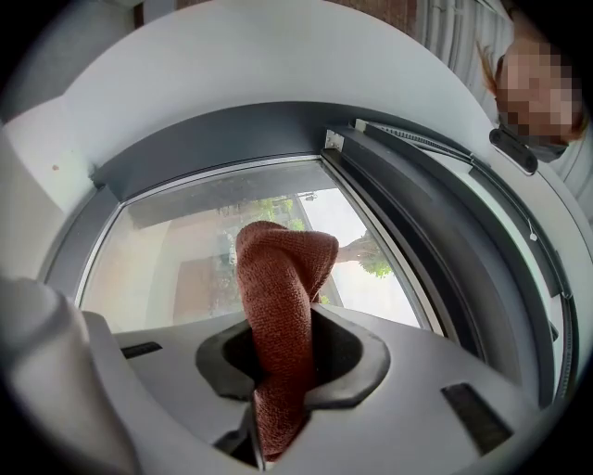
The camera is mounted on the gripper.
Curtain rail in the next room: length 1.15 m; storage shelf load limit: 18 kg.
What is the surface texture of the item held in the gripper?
Fuzzy and towel-like

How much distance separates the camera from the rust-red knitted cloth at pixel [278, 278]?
I'd say 78 millimeters.

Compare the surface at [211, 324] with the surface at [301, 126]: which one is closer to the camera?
The surface at [211, 324] is nearer.

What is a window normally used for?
It lets in daylight and lets people see outside.

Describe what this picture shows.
A gripper holds a folded rust-red cloth in front of a window with a dark grey frame, and a person with a blurred face is at the upper right.

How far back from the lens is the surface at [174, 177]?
Estimated at 254 millimeters.

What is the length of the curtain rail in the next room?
The curtain rail in the next room is 1.15 m long.

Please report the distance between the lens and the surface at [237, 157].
Approximately 272 millimeters.

